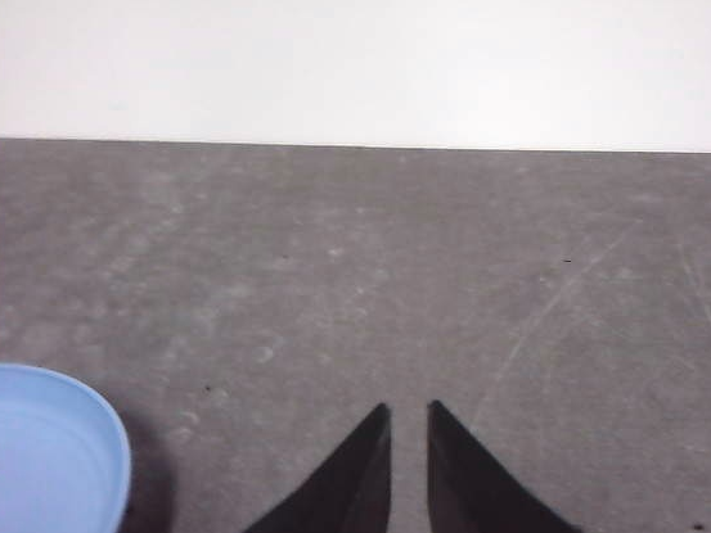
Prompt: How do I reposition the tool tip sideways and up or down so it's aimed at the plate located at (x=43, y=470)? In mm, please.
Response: left 168 / down 105

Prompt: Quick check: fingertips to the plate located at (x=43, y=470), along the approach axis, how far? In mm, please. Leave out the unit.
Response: 115

